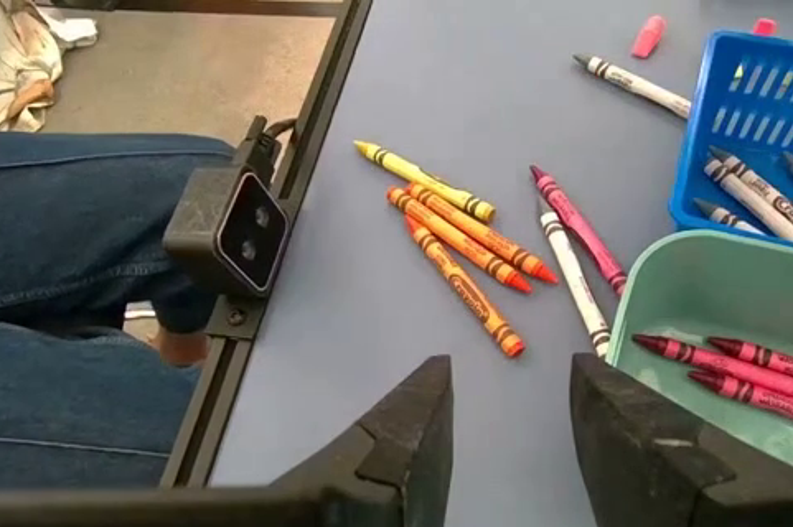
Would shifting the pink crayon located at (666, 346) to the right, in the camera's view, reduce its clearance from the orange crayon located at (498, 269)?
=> no
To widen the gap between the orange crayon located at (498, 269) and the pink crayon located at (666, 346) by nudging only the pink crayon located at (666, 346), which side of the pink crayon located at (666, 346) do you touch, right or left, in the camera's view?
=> left
